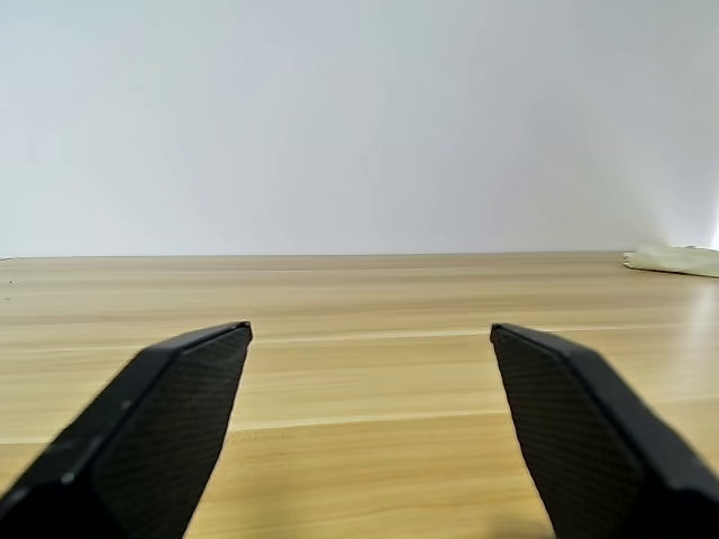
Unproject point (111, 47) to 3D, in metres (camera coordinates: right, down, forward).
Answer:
(-0.362, -0.345, 0.478)

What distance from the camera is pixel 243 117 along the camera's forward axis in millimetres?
528

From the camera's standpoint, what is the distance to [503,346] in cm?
9.3

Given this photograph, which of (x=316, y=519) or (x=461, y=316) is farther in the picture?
(x=461, y=316)

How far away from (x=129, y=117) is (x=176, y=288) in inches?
11.30

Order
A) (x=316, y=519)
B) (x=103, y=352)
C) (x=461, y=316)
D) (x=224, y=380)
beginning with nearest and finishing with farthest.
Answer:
1. (x=224, y=380)
2. (x=316, y=519)
3. (x=103, y=352)
4. (x=461, y=316)

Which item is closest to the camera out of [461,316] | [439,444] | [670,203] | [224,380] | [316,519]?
[224,380]

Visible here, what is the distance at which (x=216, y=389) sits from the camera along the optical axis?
0.268ft

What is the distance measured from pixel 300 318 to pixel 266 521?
228 mm

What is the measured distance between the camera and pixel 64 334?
0.314m

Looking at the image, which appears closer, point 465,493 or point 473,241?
point 465,493

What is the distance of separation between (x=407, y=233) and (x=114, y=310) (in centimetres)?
45.1

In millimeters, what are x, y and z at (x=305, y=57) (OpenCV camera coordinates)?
(-93, -351, 515)

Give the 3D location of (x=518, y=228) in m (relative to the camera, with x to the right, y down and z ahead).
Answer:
(0.291, -0.117, 0.650)

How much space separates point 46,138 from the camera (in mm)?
499

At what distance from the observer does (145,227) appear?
1.838ft

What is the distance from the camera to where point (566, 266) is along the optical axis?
57.8cm

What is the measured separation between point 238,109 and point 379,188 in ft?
0.819

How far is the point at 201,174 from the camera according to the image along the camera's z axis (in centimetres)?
54.5

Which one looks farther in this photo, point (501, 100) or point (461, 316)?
point (501, 100)

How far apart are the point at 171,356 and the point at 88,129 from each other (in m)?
0.631

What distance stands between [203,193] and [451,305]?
0.435 m

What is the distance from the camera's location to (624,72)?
1.947ft
